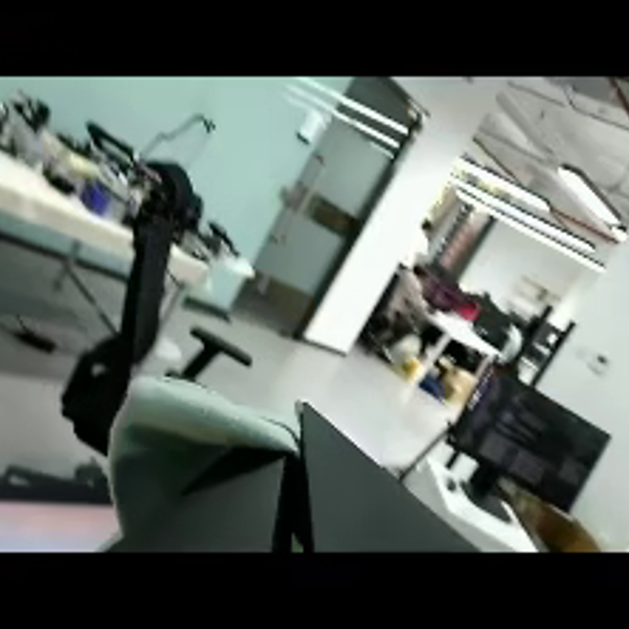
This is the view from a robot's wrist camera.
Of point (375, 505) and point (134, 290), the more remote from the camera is point (134, 290).
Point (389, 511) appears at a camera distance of 116 mm.
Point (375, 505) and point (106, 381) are 1241 mm apart.
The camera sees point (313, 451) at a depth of 137 mm.
